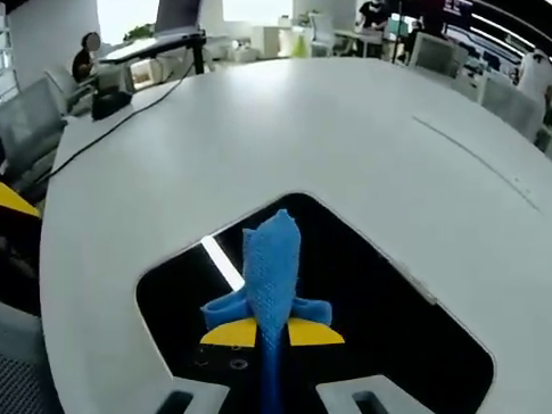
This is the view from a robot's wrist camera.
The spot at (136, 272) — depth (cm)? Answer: 15.1 centimeters
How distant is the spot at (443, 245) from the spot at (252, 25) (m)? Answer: 5.056 meters
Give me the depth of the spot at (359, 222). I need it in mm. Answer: 192 millimeters
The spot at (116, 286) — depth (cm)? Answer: 14.2 centimeters
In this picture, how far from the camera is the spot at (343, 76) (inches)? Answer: 21.4 inches
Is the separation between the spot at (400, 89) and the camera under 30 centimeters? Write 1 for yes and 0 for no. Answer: 0
